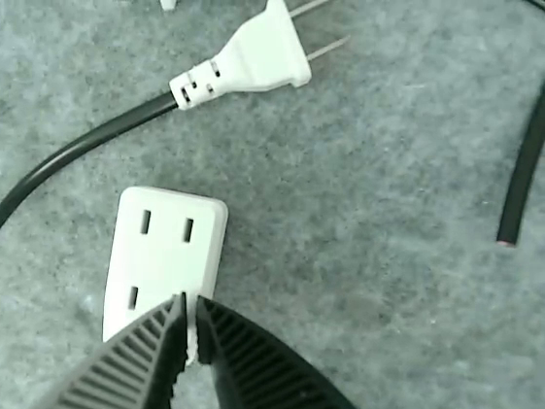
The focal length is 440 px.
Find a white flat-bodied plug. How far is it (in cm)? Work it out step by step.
Position in the image: (252, 59)
Edge pixels: (235, 32), (280, 86)
Size in the image = √((280 - 235)² + (86 - 32)²) = 70 px
Actual size ≈ 2.0 cm
Depth = focal length × actual size / size in the image = 440 × 2.0 / 70 = 12.6 cm
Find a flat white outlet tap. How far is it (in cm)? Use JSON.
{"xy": [160, 254], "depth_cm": 12.2}
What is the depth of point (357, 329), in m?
0.14
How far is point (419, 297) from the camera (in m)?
0.14
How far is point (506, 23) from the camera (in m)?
0.13
